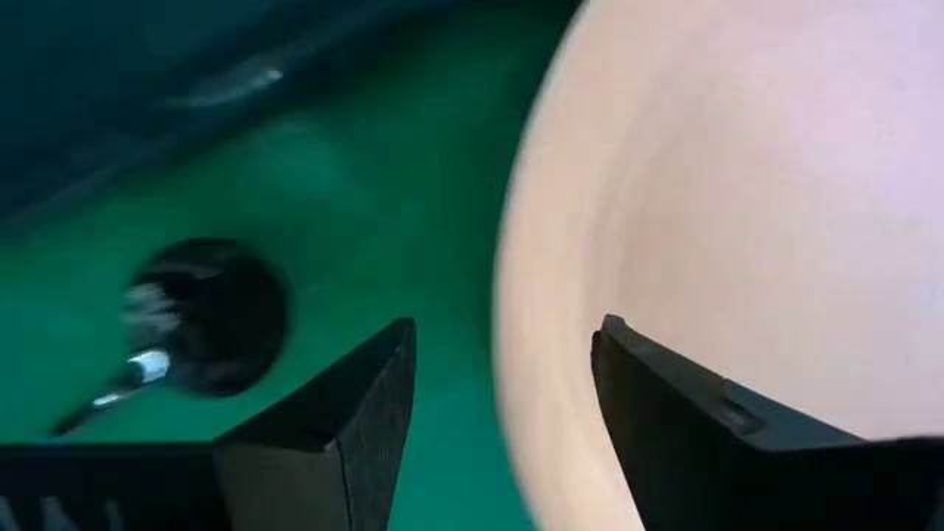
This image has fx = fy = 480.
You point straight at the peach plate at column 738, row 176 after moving 2.7 inches right and 1.2 inches up.
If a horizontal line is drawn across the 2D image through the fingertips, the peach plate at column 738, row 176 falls above it.
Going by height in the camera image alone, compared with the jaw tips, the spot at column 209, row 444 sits lower.
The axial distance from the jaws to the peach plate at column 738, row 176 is 1.8 inches.
